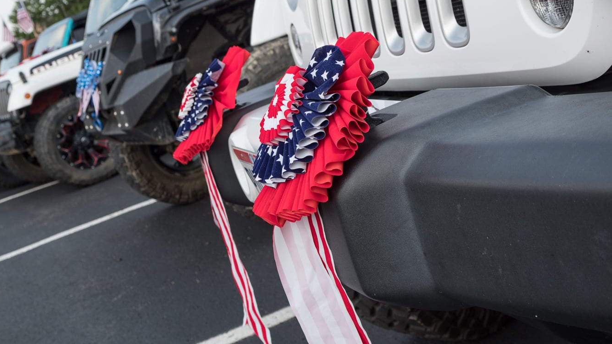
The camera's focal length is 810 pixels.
the red pleated fabric fan at <331, 144> major axis length ... 290 millimetres
the red pleated fabric fan at <331, 144> range from camera ... 1122 millimetres
direct distance the patriotic rosette bow at <313, 127>–the red pleated fabric fan at <331, 144> ... 37 millimetres
